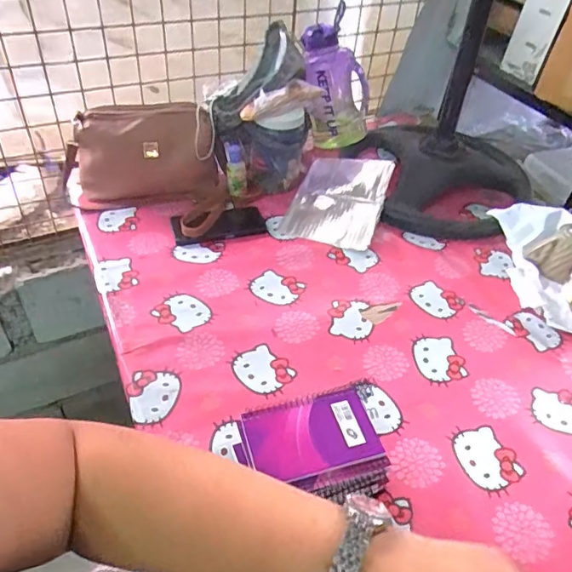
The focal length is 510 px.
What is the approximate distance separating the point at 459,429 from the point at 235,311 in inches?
14.00

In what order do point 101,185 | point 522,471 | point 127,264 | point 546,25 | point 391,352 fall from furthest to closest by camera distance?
point 546,25 → point 101,185 → point 127,264 → point 391,352 → point 522,471

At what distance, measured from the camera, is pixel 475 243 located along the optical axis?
94.1 cm

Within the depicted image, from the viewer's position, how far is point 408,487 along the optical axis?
0.594m

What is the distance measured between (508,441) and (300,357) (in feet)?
0.951

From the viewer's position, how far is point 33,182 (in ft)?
6.328

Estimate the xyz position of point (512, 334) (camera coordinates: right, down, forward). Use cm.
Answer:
(34.9, 7.4, 77.9)

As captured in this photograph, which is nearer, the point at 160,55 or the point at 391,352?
the point at 391,352

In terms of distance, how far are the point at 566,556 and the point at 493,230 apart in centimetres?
57.6

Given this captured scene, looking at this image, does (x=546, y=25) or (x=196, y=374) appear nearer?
(x=196, y=374)

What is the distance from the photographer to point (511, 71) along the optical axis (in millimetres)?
1089

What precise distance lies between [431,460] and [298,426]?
8.19 inches

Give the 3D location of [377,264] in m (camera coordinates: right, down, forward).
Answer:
(0.159, -0.038, 0.879)

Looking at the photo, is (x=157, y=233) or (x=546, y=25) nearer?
(x=157, y=233)

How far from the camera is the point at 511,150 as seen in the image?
55.02 inches

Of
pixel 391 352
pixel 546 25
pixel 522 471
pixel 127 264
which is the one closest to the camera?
pixel 522 471

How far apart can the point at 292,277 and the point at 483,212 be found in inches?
17.28

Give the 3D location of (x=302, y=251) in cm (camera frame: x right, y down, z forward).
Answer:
(2.9, -6.1, 89.0)

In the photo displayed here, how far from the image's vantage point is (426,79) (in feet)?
4.244

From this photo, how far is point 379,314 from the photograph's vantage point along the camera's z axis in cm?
79.4

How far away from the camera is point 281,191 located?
1.006m

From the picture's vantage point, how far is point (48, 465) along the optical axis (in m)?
0.306

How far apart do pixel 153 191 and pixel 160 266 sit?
0.652ft
